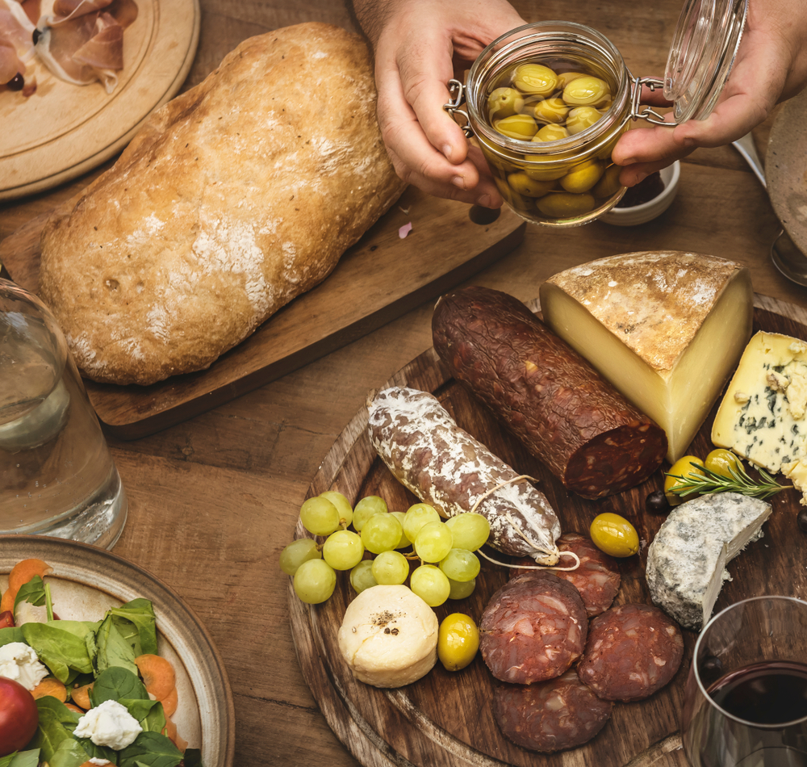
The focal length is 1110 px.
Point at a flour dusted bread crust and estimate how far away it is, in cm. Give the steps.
Pixel: (221, 207)
Edge pixels: (73, 353), (370, 62)
Size in pixels = sqrt((370 - 73)^2 + (353 - 62)^2) = 416 px
Physical size: about 31.2 cm
Distance from the camera = focal length * physical size / size in pixels = 1110 * 31.2 / 416 = 83.2 cm
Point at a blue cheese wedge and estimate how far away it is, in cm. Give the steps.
Pixel: (700, 552)
Edge pixels: (662, 609), (738, 494)
Size in pixels = sqrt((738 - 662)^2 + (609 - 494)^2) = 138 px
Physical size: about 8.6 cm
Distance from the camera = focal length * physical size / size in pixels = 1110 * 8.6 / 138 = 69.2 cm
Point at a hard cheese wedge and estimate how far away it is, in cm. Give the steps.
Pixel: (657, 329)
Edge pixels: (555, 274), (731, 370)
Size in pixels = sqrt((731 - 555)^2 + (370 - 274)^2) = 200 px
Physical size: about 13.5 cm
Distance from the camera = focal length * physical size / size in pixels = 1110 * 13.5 / 200 = 74.9 cm
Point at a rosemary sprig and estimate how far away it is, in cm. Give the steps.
Pixel: (728, 483)
Edge pixels: (665, 475), (791, 486)
Size in pixels = sqrt((791 - 665)^2 + (486 - 475)^2) = 126 px
Physical size: about 8.2 cm
Distance from the camera = focal length * physical size / size in pixels = 1110 * 8.2 / 126 = 72.2 cm
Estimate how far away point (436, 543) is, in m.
0.709
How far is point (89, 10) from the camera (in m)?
0.941
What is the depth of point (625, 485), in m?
0.759
